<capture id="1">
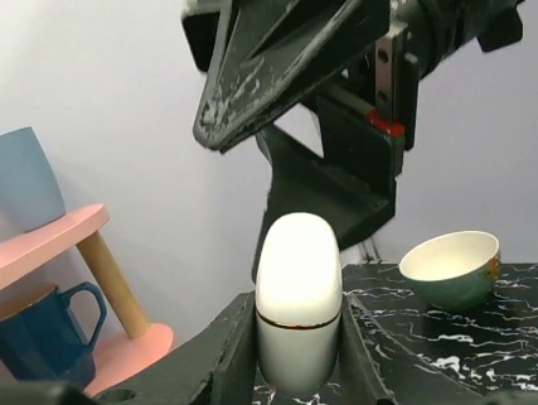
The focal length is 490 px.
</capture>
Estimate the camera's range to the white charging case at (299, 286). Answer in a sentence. The white charging case at (299, 286) lies at roughly 0.118m from the camera.
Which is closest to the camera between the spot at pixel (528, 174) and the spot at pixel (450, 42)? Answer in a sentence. Of the spot at pixel (528, 174) and the spot at pixel (450, 42), the shallower in depth is the spot at pixel (450, 42).
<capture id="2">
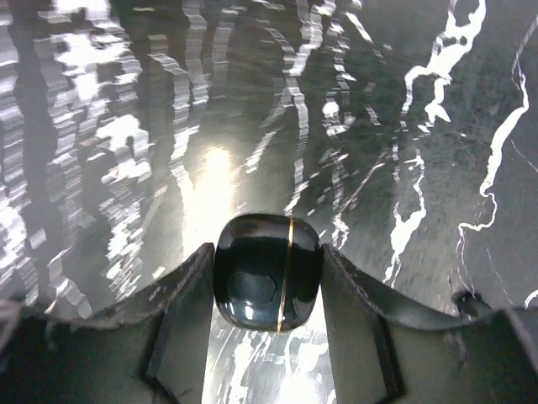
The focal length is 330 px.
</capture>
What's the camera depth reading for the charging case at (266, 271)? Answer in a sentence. The charging case at (266, 271) sits 0.126m from the camera.
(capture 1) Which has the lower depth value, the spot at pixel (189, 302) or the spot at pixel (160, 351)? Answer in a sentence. When the spot at pixel (189, 302) and the spot at pixel (160, 351) are compared by distance to the camera, the closer is the spot at pixel (160, 351).
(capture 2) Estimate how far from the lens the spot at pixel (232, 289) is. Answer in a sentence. The camera sees the spot at pixel (232, 289) at a depth of 0.128m.
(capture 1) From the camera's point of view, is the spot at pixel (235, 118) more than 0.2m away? No.
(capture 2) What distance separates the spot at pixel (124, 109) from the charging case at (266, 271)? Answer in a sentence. Going straight from the spot at pixel (124, 109) to the charging case at (266, 271) covers 0.154m.
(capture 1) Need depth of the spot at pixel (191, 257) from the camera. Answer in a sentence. Judging by eye, the spot at pixel (191, 257) is 0.787m from the camera.
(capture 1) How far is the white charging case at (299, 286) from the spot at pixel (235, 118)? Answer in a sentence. As the crow flies, the white charging case at (299, 286) to the spot at pixel (235, 118) is 0.059m.
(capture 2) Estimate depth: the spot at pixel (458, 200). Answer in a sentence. Relative to the camera, the spot at pixel (458, 200) sits at a depth of 0.186m.
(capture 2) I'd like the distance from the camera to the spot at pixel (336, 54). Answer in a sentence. The distance from the camera to the spot at pixel (336, 54) is 0.181m.
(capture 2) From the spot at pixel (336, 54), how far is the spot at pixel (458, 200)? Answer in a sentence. The distance separating the spot at pixel (336, 54) and the spot at pixel (458, 200) is roughly 0.107m.
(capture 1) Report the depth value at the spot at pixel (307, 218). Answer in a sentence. Measured from the camera, the spot at pixel (307, 218) is 0.138m away.
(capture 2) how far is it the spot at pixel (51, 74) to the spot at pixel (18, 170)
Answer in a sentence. The actual distance between the spot at pixel (51, 74) and the spot at pixel (18, 170) is close to 0.076m.
